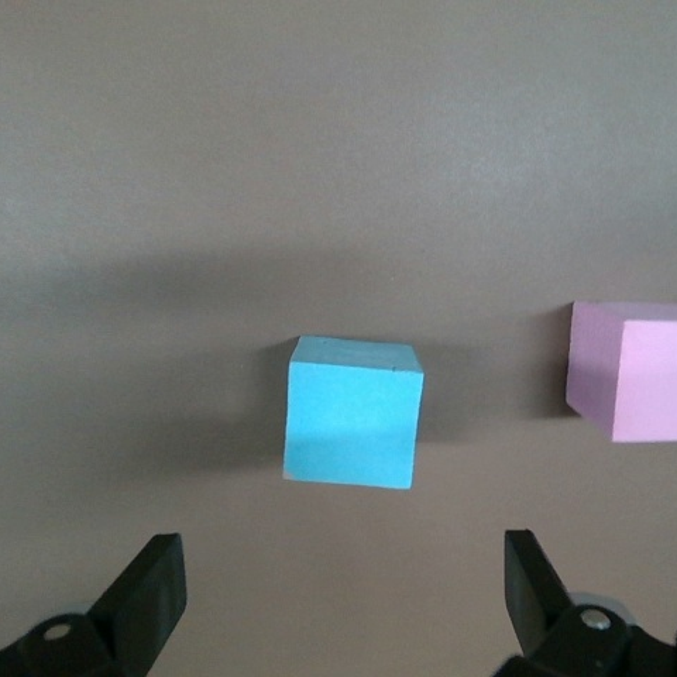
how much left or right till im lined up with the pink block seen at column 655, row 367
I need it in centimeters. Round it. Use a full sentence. The left/right displacement of the pink block seen at column 655, row 367 relative to the tool tip is 14cm right.
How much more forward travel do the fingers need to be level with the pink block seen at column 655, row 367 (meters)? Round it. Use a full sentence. In the gripper's forward direction, the gap from the tips to the pink block seen at column 655, row 367 measures 0.09m.
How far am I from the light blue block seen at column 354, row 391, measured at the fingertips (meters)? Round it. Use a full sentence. Measured from the fingertips, the light blue block seen at column 354, row 391 is 0.09m away.
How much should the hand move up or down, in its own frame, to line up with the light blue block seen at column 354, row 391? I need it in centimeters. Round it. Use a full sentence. The TCP, moving up or down in the gripper's own frame to center on the light blue block seen at column 354, row 391, needs to go 3cm up.
